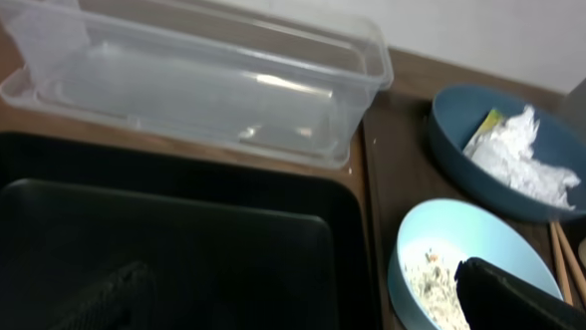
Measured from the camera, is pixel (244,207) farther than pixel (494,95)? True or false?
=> false
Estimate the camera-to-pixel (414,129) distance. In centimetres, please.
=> about 40.1cm
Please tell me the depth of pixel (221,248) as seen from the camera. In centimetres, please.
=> about 24.0cm
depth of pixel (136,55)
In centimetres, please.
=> about 25.9cm
